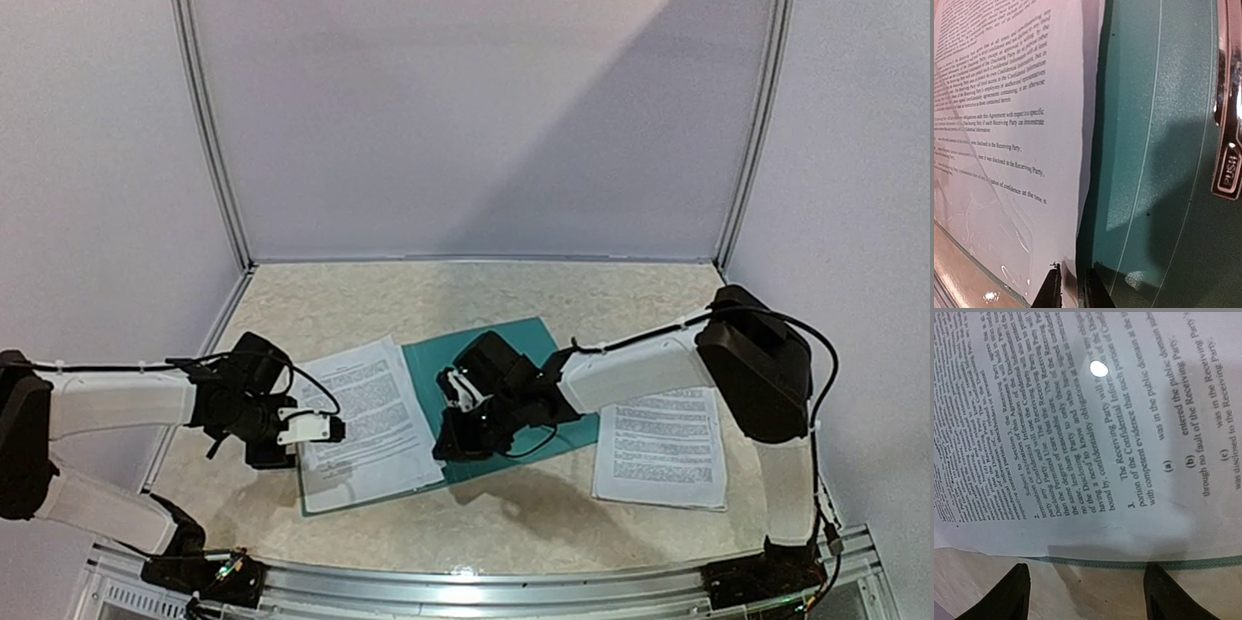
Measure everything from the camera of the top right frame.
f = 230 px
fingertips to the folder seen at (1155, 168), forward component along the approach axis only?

7 millimetres or so.

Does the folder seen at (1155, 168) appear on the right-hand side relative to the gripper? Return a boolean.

true

